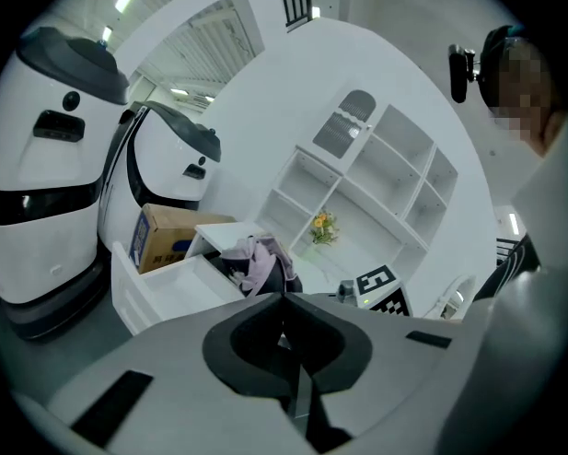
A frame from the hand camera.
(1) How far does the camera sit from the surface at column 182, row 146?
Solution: 523 millimetres.
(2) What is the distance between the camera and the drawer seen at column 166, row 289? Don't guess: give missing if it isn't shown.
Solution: 338 millimetres.
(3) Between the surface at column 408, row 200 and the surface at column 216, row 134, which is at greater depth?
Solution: The surface at column 216, row 134.
